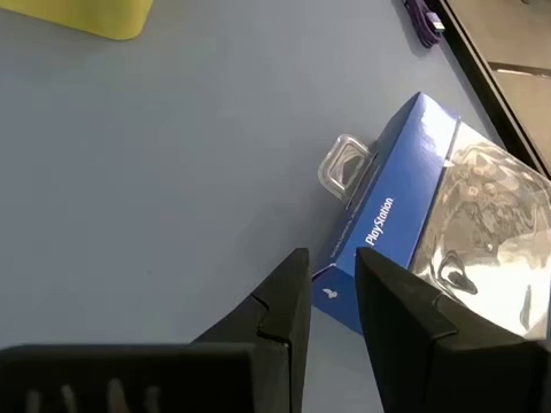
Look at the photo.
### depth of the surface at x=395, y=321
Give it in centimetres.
7.3

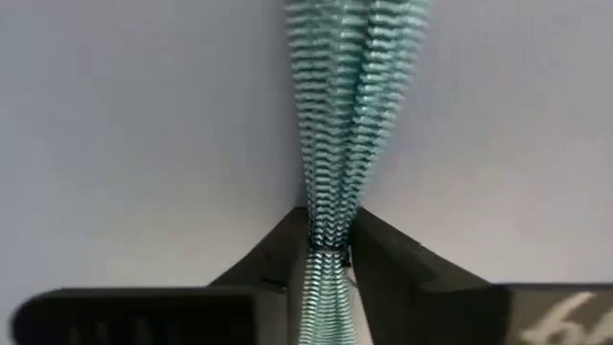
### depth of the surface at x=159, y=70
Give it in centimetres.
8.7

